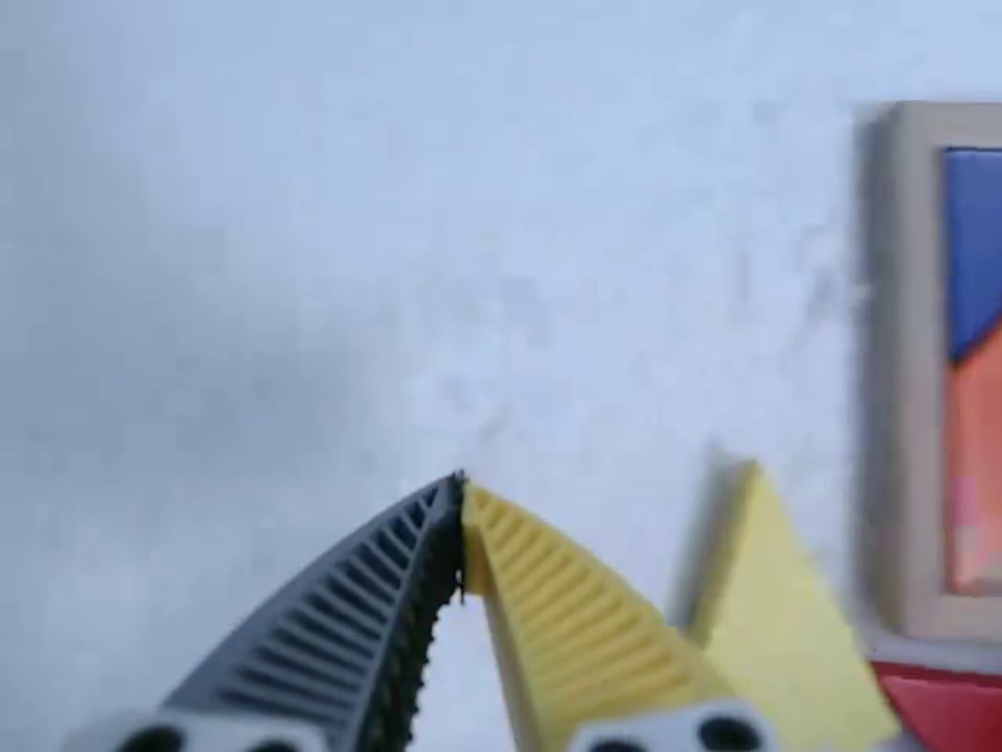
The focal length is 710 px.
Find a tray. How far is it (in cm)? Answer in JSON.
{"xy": [907, 359], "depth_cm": 16.3}
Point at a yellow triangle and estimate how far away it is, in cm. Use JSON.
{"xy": [777, 627], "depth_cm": 16.0}
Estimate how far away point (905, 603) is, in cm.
16.0
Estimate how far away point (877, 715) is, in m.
0.160
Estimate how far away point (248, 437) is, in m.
0.160
